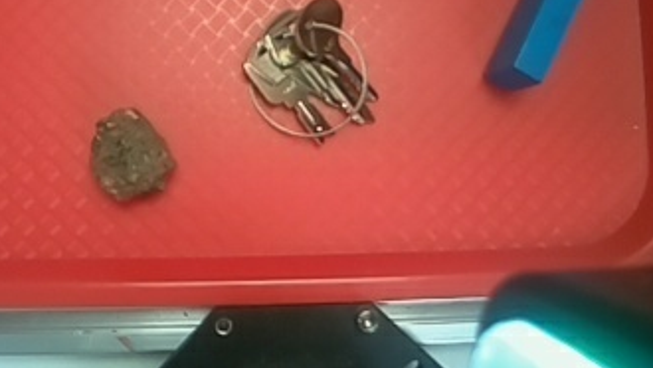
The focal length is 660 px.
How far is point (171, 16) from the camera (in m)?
0.288
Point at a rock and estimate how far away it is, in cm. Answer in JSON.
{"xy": [131, 155], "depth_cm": 26.0}
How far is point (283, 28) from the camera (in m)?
0.282
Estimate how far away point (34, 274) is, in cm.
27.3
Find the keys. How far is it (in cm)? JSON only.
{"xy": [311, 66], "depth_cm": 28.1}
